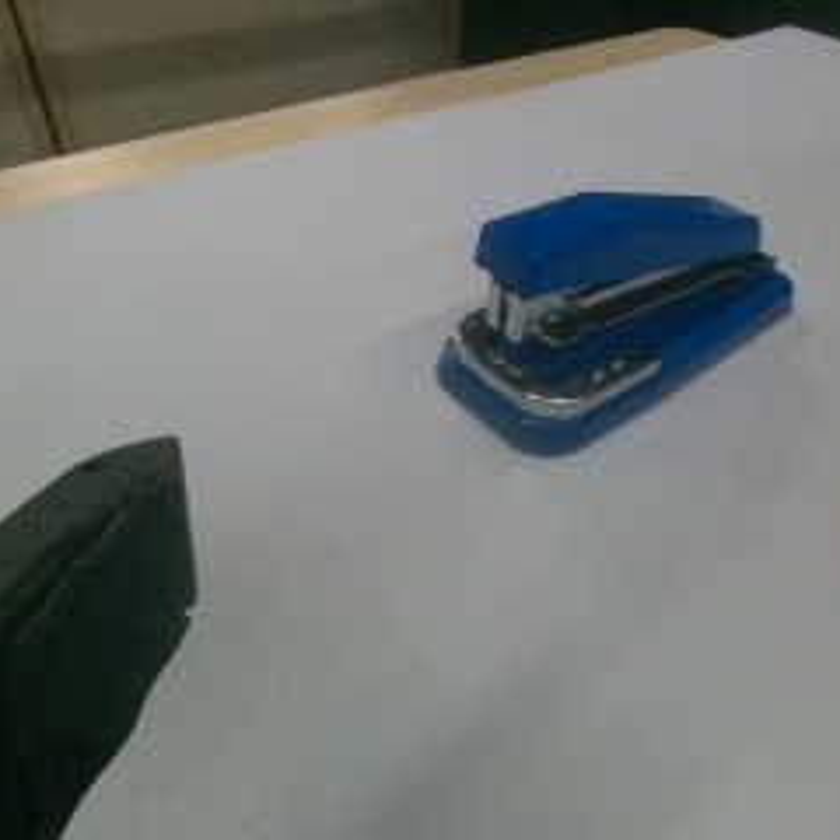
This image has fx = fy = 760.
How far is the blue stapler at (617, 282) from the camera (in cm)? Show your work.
Actual span ≈ 11.0 cm
Edges: (449, 387), (735, 210)
Span in pixels = sqrt((735 - 449)^2 + (387 - 210)^2) = 336 px
Distance from the camera = focal length * actual span / span in pixels = 760 * 11.0 / 336 = 24.9 cm
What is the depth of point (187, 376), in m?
0.242
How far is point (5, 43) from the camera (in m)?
1.180
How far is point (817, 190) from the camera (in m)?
0.357
